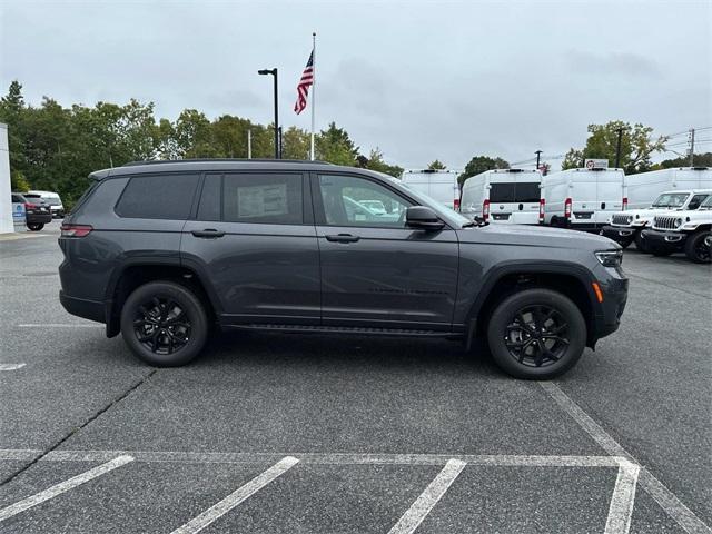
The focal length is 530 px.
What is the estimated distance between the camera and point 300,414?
3.79 metres

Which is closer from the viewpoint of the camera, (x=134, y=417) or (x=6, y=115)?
(x=134, y=417)

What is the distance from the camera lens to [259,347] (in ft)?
18.0

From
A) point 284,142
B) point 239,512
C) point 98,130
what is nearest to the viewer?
point 239,512

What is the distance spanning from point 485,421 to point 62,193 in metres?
67.7

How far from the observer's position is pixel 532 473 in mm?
3021

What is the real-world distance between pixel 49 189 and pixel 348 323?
217ft

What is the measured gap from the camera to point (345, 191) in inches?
183

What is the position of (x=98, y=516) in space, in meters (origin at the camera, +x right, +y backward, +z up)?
(-1.25, -2.58, -1.22)

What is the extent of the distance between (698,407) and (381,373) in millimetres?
2467

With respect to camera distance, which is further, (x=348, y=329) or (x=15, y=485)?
(x=348, y=329)

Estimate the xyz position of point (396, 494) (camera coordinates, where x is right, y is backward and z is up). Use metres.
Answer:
(0.21, -2.80, -1.20)

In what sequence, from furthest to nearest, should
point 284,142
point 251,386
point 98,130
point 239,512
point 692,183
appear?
point 98,130
point 284,142
point 692,183
point 251,386
point 239,512

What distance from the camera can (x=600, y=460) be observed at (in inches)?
125

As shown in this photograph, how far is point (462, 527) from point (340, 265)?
2418 mm

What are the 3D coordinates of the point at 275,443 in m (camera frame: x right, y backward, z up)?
(-0.51, -3.35, -1.12)

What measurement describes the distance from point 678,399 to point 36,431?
15.4 feet

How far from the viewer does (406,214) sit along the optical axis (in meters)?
4.35

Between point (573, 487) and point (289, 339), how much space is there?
11.5 ft

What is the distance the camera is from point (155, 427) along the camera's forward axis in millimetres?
3562

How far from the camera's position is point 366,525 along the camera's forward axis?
254cm

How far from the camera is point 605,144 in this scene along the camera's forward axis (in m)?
53.6

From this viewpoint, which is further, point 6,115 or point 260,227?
point 6,115
